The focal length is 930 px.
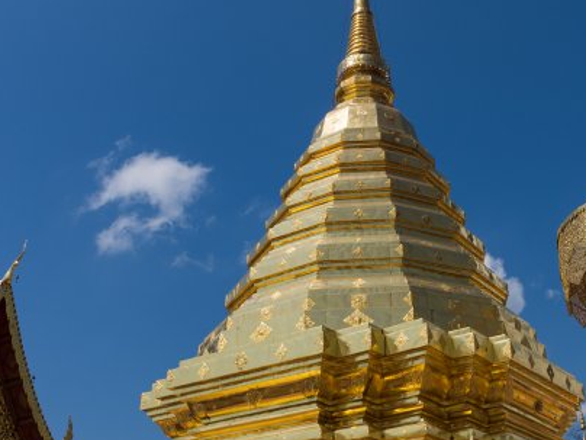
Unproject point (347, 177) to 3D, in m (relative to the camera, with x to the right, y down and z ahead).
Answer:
(0.59, -0.45, 10.02)

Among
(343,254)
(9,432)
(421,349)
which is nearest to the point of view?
(421,349)

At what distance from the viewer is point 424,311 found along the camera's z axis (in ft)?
27.2

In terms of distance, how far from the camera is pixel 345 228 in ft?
30.9

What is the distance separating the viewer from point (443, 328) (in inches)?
319

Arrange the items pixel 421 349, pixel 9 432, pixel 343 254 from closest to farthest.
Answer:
pixel 421 349 → pixel 343 254 → pixel 9 432

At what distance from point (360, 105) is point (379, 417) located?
14.9 ft

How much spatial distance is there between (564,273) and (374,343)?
1.84 m

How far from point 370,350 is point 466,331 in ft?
2.77

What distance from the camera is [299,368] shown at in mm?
7676

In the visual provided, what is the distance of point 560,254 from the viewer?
20.8ft

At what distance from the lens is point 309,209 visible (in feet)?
32.8

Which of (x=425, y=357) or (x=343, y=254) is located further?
(x=343, y=254)

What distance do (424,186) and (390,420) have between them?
3.20m

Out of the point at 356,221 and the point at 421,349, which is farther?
the point at 356,221

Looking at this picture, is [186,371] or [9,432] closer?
[186,371]

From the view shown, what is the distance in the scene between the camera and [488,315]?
8.68m

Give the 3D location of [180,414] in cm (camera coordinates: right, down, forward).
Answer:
(-102, 177, 862)

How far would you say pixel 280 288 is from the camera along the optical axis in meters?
9.17

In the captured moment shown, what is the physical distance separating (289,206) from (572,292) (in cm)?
405

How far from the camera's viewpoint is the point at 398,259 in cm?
889

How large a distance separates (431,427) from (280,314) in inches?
72.5

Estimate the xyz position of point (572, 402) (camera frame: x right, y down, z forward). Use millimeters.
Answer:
(2682, 1759, 8809)
